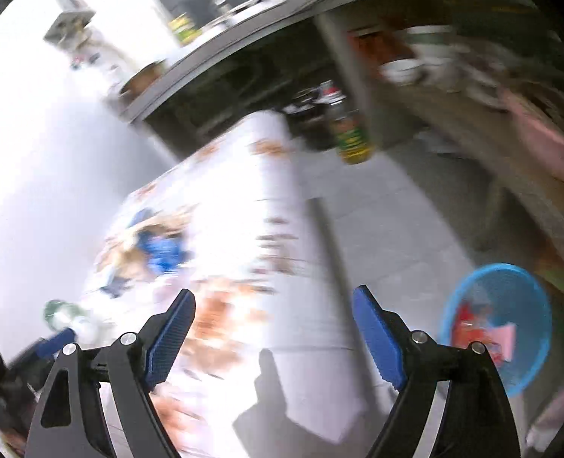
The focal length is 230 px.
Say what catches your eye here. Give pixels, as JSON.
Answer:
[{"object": "blue trash basket", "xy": [497, 329]}]

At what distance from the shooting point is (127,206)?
25.31 inches

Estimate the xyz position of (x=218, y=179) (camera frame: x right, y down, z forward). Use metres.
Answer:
(-0.117, -0.092, 0.408)

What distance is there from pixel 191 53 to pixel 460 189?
47.02 inches

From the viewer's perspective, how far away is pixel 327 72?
1142 mm

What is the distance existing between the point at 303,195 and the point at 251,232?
0.127 m

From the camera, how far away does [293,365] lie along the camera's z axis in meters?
0.156

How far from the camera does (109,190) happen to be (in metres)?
0.681

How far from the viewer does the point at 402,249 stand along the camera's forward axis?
64.4cm

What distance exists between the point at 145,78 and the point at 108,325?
1.150 meters

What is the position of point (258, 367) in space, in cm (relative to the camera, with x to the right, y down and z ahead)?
(-1.7, 10.7, 15.5)

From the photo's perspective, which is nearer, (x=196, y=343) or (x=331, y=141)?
(x=196, y=343)

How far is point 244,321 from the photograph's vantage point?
0.189 meters

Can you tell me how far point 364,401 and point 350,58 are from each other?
0.941 meters

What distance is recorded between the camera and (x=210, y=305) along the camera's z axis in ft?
0.717

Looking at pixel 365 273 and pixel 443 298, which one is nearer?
pixel 443 298

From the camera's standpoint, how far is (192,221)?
35.5 cm
